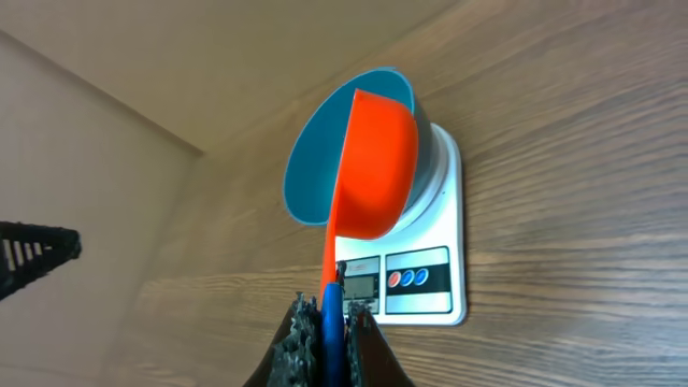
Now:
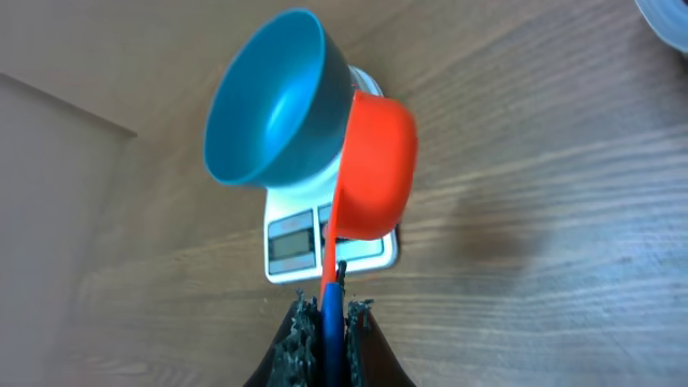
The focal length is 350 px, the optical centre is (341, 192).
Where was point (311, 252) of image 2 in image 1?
[375, 298]
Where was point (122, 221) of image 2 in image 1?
[184, 235]
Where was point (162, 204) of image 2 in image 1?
[225, 225]
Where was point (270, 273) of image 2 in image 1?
hidden
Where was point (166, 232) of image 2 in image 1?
[226, 253]
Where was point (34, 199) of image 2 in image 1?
[113, 205]
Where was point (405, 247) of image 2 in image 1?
[475, 309]
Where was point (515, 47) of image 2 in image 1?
[604, 121]
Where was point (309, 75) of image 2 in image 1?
hidden
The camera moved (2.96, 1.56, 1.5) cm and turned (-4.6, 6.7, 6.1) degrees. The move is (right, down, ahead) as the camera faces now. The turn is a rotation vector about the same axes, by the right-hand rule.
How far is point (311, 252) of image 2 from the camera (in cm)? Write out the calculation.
In image 1: (375, 298)
Lens distortion: small
Corrected for the turn = (375, 298) rotated by (4.6, -6.7, -6.1) degrees = (343, 266)
Disparity in x = 343 − 311 = 32 px
Pixels from centre = 343 − 341 = 2 px
Depth = (focal length × move right − pixels from centre × move ahead) ÷ disparity = (350 × 2.96 − 2 × 1.5) ÷ 32 = (1036 − 3) ÷ 32 = 1033 ÷ 32 = 32.3 cm
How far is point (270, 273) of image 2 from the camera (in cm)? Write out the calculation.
In image 1: hidden, so can't triangulate
Depth by eye ≈ 35.4 cm
